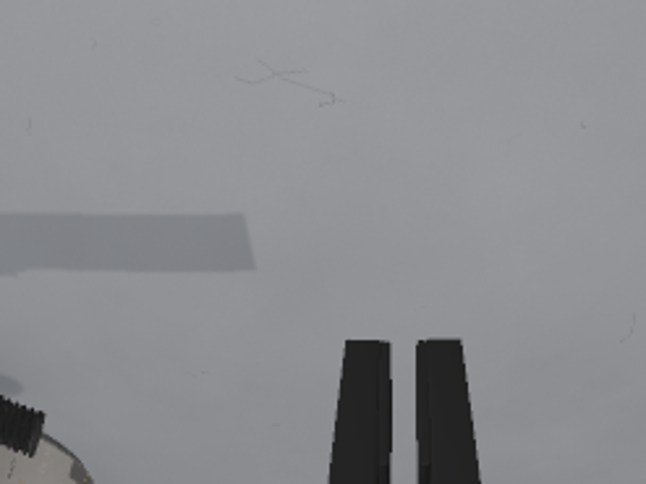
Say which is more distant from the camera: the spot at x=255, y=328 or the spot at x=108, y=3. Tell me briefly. the spot at x=255, y=328
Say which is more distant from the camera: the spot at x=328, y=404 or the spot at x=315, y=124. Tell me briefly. the spot at x=328, y=404
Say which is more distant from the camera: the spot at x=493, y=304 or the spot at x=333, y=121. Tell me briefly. the spot at x=493, y=304
